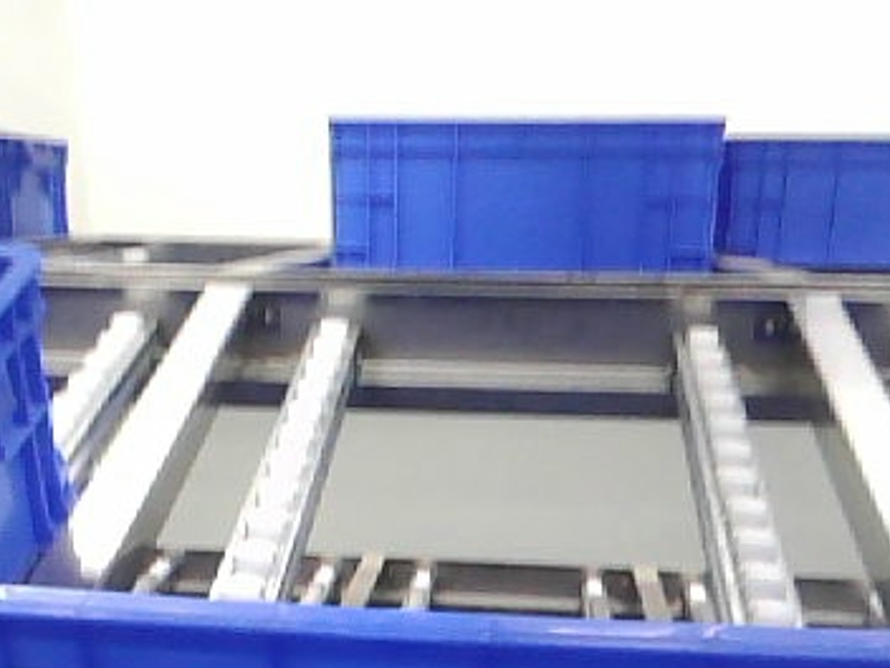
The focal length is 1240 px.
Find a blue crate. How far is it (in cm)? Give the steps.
Location: (481, 198)
Edges: (335, 196), (716, 196)
Apparent size = 716 - 335 = 381 px
Physical size: about 42.1 cm
Distance = focal length * physical size / apparent size = 1240 * 42.1 / 381 = 137.0 cm
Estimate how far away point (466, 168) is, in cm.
138.6
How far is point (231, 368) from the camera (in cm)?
101.1
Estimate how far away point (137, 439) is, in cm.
84.3
